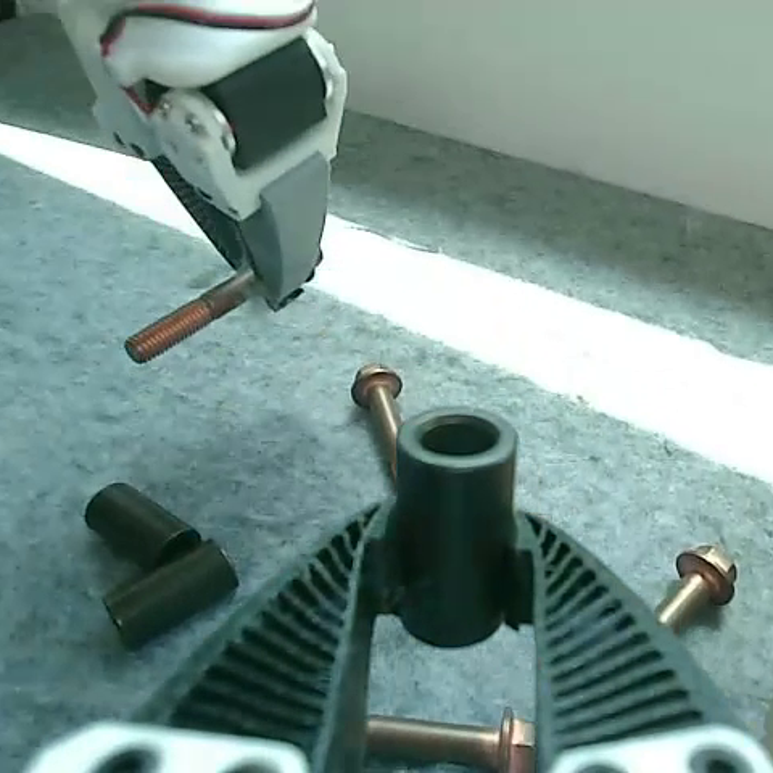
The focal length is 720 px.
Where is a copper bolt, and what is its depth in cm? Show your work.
Pixel: (218, 301)
Edges: (129, 355), (253, 281)
Span in the image = sqrt((253 - 129)^2 + (355 - 281)^2) = 144 px
True span ≈ 4.4 cm
Distance from the camera = focal length * true span / span in the image = 720 * 4.4 / 144 = 22.0 cm
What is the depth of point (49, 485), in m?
0.254
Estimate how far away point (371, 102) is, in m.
0.522
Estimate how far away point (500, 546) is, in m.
0.116
